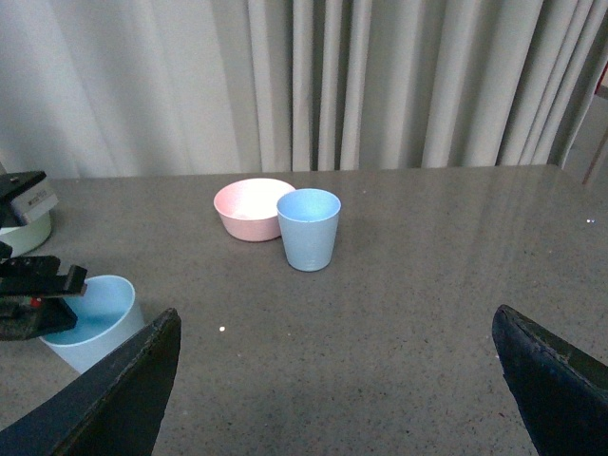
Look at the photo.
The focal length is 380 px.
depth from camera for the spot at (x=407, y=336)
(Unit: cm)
The camera is 38.3 cm from the spot at (x=407, y=336).
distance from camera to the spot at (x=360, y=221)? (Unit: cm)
Approximately 56.9 cm.
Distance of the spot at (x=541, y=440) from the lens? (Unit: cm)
I'd estimate 8.3 cm.
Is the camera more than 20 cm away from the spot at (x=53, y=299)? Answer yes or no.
yes
